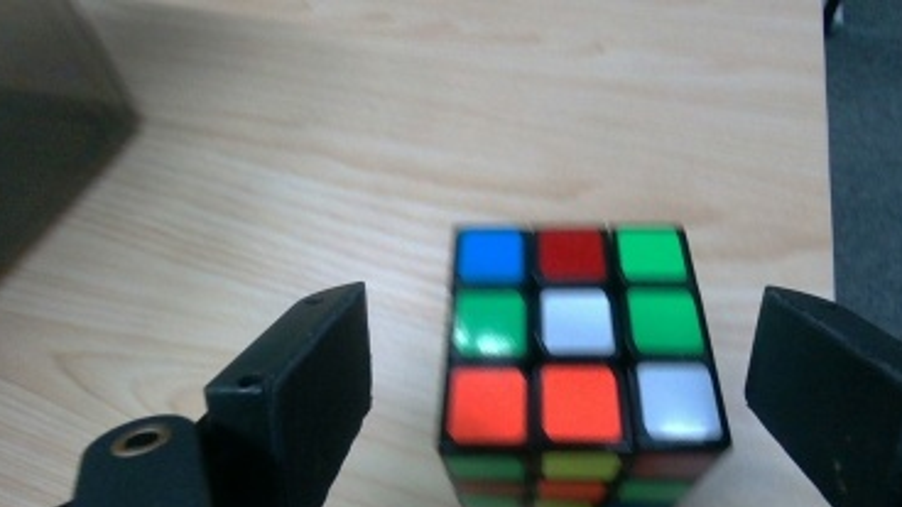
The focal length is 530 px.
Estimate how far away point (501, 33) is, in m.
0.28
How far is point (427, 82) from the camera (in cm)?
25.6
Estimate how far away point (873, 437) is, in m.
0.07
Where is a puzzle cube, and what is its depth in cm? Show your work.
Position in the image: (577, 368)
Opposite edges: (447, 372), (714, 372)
Apparent span = 714 - 447 = 267 px
Actual span ~ 5.3 cm
Distance = focal length * actual span / apparent span = 530 * 5.3 / 267 = 10.5 cm
